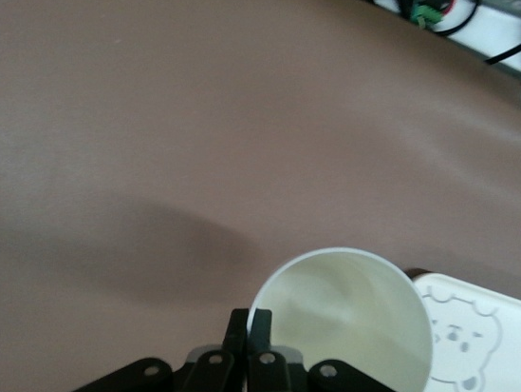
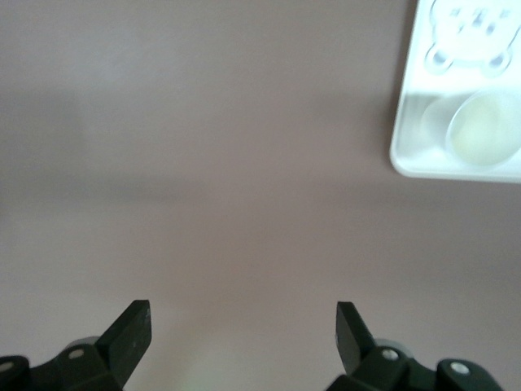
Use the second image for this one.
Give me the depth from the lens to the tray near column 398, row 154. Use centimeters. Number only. 38.0
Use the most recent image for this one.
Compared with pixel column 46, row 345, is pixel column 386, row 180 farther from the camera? nope
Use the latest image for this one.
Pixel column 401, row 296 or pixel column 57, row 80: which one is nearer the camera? pixel column 57, row 80
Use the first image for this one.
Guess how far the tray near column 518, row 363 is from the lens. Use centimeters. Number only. 33.9
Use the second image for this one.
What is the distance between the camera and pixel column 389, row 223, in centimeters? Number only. 41.8
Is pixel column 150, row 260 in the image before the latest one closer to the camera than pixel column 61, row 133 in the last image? yep
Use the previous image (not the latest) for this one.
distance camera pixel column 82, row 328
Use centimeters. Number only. 27.8
